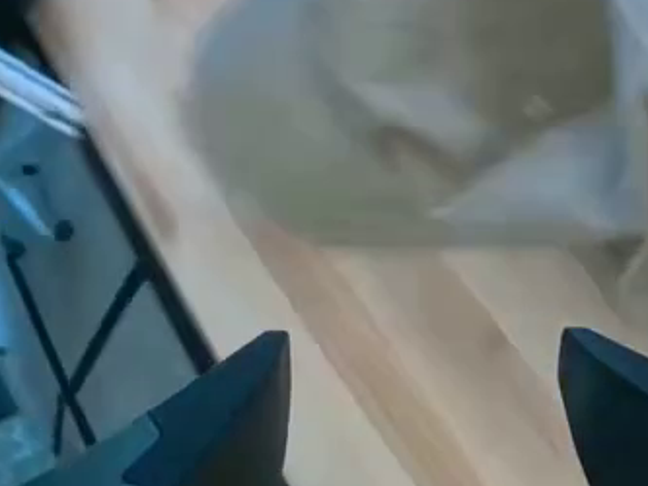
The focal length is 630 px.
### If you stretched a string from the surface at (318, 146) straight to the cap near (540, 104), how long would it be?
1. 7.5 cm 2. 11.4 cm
2

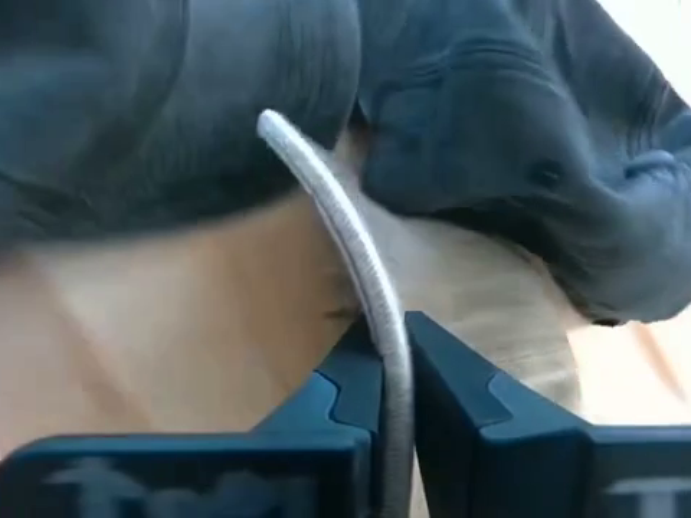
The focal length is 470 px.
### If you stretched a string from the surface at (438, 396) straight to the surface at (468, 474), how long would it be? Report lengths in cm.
1.3 cm

